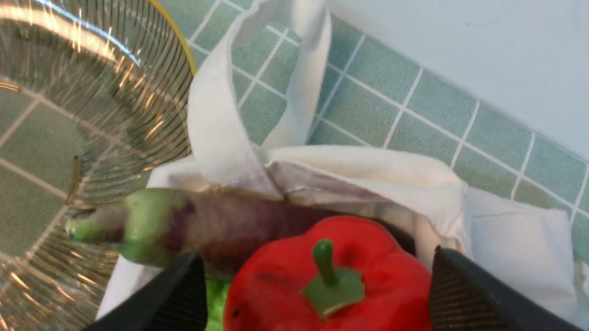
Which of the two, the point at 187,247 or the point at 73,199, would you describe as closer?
the point at 187,247

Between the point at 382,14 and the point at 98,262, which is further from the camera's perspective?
the point at 382,14

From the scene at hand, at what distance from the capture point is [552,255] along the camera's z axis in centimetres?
25.1

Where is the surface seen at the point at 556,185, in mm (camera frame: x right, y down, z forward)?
(203, 13, 324)

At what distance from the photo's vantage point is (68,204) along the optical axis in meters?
0.22

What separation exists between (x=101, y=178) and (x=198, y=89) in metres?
0.09

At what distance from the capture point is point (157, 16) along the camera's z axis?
9.37 inches

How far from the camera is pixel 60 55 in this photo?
239mm

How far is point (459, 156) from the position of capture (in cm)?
30.1

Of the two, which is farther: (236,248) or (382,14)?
(382,14)

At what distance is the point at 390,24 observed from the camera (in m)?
0.31

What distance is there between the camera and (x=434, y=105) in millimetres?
305

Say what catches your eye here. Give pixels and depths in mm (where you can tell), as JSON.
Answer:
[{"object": "pepper", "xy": [332, 285]}, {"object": "bag strap", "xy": [216, 114], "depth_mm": 167}]

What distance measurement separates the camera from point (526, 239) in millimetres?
253

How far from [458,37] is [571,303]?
19.4 centimetres

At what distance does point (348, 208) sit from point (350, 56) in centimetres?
14.1

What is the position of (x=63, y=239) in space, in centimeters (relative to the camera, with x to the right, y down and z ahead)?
(-11.7, 3.6, 21.3)

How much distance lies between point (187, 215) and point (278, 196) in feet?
0.14
